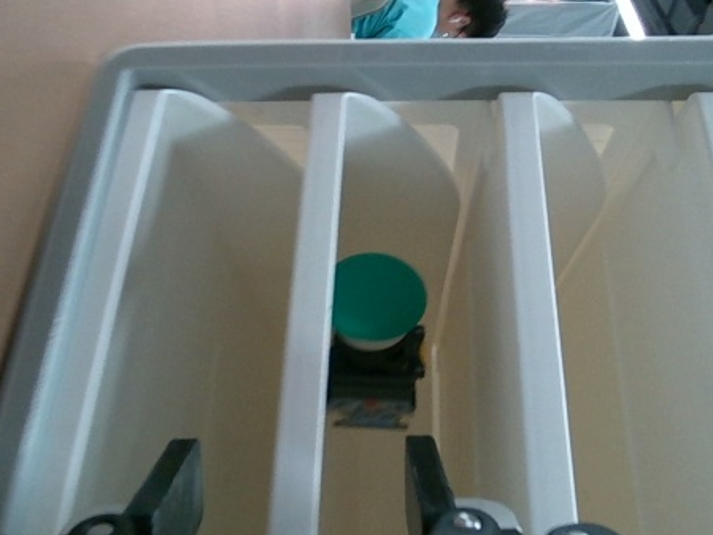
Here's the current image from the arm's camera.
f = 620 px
closer to camera (point x=678, y=458 vs point x=199, y=491) = point x=199, y=491
point x=439, y=375 camera range = 28.8 cm
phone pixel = not visible
depth order point x=65, y=480 vs the button - farther = the button
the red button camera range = not in frame
